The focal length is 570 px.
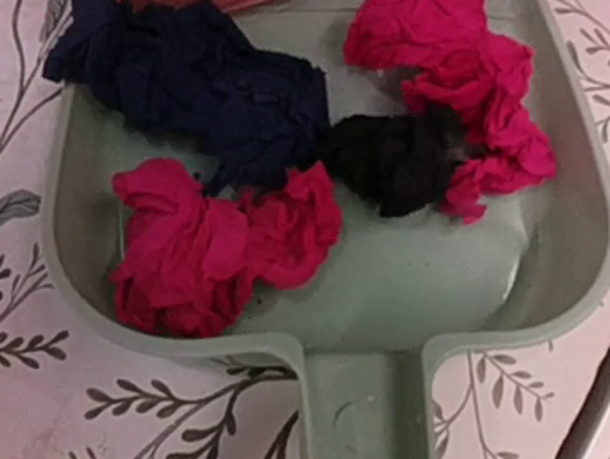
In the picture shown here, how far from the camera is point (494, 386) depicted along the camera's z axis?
145 millimetres

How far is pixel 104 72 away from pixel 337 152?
65 millimetres

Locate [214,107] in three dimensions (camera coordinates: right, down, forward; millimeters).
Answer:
(-23, -31, 142)

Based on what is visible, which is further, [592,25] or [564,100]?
[592,25]

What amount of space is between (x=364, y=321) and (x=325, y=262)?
0.02 m

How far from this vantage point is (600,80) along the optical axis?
0.17 m

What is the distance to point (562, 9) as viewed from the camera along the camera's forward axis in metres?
0.18

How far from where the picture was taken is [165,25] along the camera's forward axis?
0.479 feet

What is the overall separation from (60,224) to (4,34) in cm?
8.8

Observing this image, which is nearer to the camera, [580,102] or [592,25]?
[580,102]

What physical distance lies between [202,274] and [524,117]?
91 millimetres

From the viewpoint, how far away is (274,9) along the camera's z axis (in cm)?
16.7

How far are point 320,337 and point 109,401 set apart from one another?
59 millimetres

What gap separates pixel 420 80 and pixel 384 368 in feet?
0.25

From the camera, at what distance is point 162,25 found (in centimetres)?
14.6

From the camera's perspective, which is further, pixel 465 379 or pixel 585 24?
pixel 585 24

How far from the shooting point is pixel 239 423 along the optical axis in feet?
0.46

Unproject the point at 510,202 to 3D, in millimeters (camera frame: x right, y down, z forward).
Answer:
(57, -8, 152)

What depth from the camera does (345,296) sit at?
0.472 feet

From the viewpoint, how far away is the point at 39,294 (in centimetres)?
14.5

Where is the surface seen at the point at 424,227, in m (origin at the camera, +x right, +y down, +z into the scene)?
(0.032, -0.001, 0.149)
